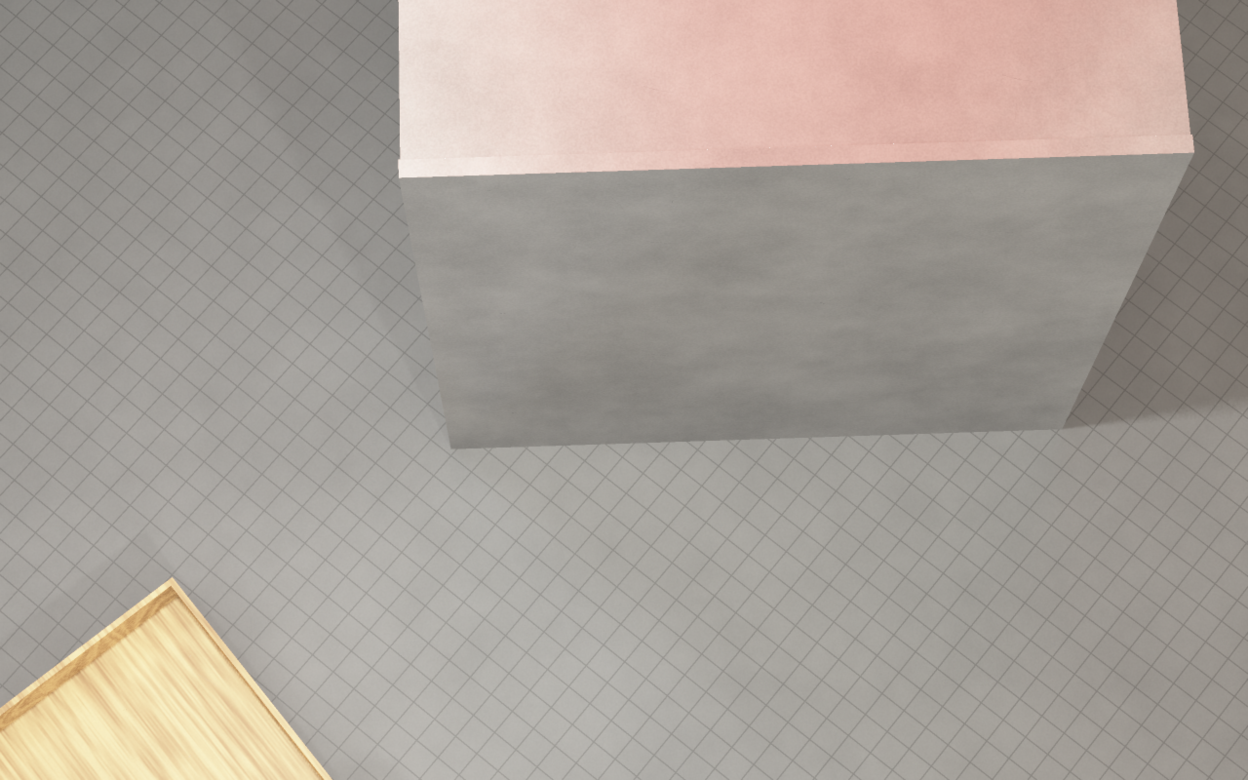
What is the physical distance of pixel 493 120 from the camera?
2.992 feet

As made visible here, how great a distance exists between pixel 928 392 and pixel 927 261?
0.146m

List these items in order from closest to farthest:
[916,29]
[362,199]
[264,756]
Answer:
[916,29]
[264,756]
[362,199]

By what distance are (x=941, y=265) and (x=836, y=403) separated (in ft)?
0.502

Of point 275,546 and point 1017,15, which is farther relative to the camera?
point 275,546

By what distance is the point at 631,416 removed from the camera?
114.7 centimetres

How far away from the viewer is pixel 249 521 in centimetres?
117.0

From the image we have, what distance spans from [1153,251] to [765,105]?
1.134 ft

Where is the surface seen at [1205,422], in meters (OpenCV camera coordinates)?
(0.241, 0.014, 1.183)

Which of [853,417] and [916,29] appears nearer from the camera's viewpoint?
[916,29]

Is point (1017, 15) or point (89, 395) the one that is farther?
point (89, 395)

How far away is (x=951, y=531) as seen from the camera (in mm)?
1168

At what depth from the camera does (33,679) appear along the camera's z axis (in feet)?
3.769

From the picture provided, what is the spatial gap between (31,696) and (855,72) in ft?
1.435

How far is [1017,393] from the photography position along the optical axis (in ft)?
3.724

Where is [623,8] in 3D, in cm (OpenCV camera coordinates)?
(0.0, -12.4, 92.4)

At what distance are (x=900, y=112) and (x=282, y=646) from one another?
0.382 m

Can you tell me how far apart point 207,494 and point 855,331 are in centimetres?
29.0

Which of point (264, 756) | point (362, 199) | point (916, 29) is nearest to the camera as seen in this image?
point (916, 29)

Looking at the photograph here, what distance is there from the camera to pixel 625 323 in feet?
3.416

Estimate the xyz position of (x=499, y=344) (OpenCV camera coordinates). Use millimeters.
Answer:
(-46, -17, 1059)

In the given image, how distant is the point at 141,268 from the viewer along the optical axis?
1.205 meters

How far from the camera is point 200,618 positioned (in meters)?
1.135
